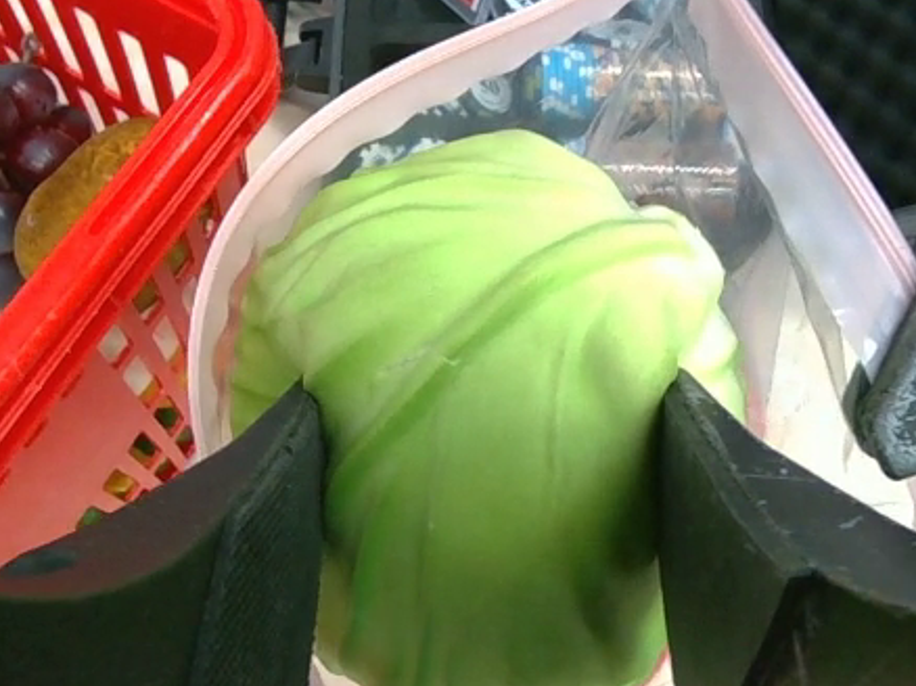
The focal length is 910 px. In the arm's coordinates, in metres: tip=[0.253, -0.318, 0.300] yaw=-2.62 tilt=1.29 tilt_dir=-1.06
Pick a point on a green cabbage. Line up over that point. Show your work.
Green cabbage: pixel (488, 402)
Going straight down, the gripper lands at: (499, 391)
Offset right in the image ≈ -0.003 m
Offset up in the image ≈ -0.009 m
Image right, in the arm's axes = (cos(yaw), sin(yaw)) = (cos(-2.62), sin(-2.62)) = (-0.867, -0.498)
Image up, in the arm's axes = (-sin(yaw), cos(yaw)) = (0.498, -0.867)
Move = offset right * image right + offset up * image up = -0.003 * (-0.867, -0.498) + (-0.009) * (0.498, -0.867) = (-0.002, 0.009) m
Target = tip + move = (0.253, -0.318) + (-0.002, 0.009) = (0.251, -0.309) m
Length of the move = sqrt((-0.002)^2 + 0.009^2) = 0.009 m
Lined up before moving (within 0.02 m)? 0.009 < 0.02, so yes
